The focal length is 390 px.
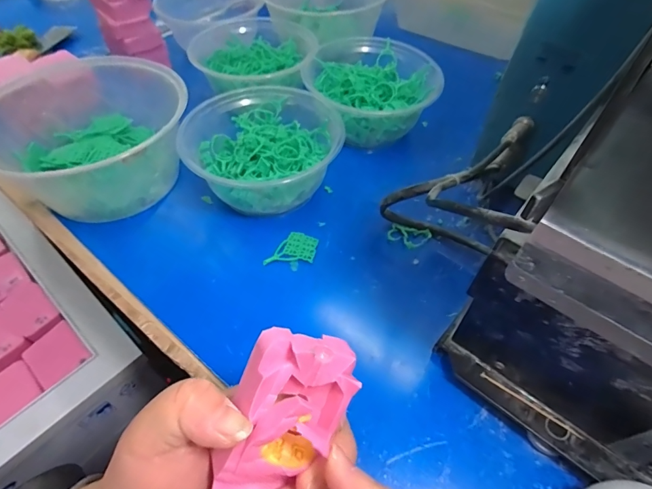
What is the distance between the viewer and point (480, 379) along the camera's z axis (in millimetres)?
243

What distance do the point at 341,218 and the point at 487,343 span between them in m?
0.164

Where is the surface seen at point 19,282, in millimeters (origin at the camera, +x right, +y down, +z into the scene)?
(-389, 49, 498)

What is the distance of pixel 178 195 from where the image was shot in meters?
0.367

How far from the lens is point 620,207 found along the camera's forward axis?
146 mm

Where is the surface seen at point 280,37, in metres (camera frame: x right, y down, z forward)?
(-0.056, -0.252, 0.477)

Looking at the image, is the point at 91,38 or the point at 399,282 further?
the point at 91,38

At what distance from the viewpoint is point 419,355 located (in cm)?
26.9

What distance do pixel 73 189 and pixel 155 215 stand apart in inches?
2.86

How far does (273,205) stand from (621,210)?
0.241 metres

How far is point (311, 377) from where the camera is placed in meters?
0.163

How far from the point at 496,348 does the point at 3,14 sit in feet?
2.984

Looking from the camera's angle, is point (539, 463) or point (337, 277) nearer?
point (539, 463)

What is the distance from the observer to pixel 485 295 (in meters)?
0.202

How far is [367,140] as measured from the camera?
391 millimetres

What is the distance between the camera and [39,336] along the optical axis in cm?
46.2

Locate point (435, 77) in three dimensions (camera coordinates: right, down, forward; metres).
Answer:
(0.106, -0.161, 0.380)

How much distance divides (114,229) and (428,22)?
51.3cm

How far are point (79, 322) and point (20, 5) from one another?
59.7 centimetres

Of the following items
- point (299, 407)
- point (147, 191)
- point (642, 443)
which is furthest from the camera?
point (147, 191)

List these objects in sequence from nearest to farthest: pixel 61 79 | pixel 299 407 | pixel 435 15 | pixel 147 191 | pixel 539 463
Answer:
1. pixel 299 407
2. pixel 539 463
3. pixel 147 191
4. pixel 61 79
5. pixel 435 15

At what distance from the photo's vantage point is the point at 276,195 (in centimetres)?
32.5
